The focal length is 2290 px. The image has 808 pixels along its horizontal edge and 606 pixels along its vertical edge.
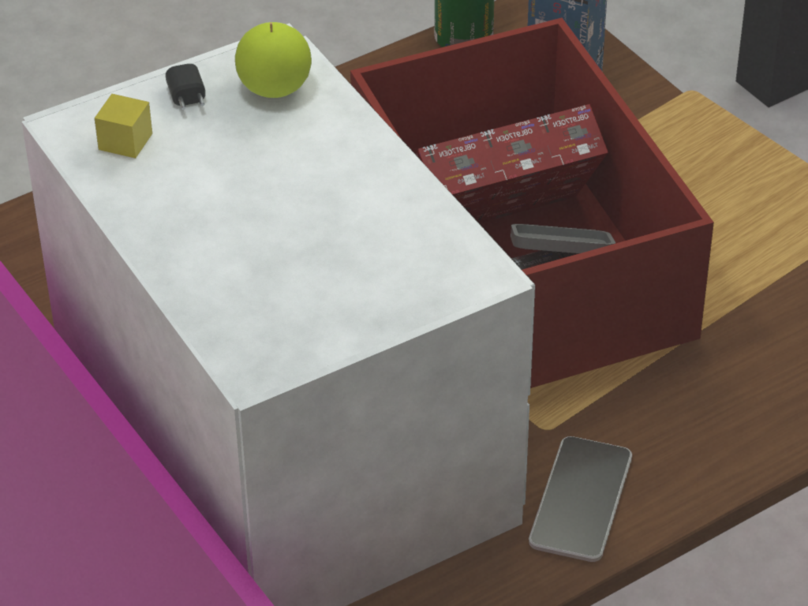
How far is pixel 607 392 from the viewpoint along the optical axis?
2.43 metres

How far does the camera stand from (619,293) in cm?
238.8

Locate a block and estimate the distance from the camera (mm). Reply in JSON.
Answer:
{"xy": [123, 125], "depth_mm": 2183}

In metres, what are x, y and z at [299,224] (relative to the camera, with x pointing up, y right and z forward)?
(0.073, -0.098, 2.138)

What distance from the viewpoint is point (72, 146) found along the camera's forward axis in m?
2.22

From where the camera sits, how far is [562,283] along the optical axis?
2.34 metres

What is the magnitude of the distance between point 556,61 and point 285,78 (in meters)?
0.52

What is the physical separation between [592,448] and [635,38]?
84.81 inches

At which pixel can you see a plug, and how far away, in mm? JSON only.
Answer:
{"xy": [185, 84], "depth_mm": 2249}

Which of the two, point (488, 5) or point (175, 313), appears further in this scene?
point (488, 5)

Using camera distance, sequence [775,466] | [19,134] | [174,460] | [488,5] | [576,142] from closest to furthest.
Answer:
[174,460]
[775,466]
[576,142]
[488,5]
[19,134]

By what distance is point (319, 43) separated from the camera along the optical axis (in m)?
4.39

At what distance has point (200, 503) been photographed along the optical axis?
218.1 cm

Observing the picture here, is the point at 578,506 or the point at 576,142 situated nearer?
the point at 578,506

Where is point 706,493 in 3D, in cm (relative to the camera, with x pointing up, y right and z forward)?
(-19.4, 30.8, 232.7)

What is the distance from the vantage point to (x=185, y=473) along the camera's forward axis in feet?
7.18

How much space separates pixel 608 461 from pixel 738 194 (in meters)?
0.46

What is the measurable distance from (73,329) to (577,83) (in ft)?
2.14

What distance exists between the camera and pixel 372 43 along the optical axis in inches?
172.90
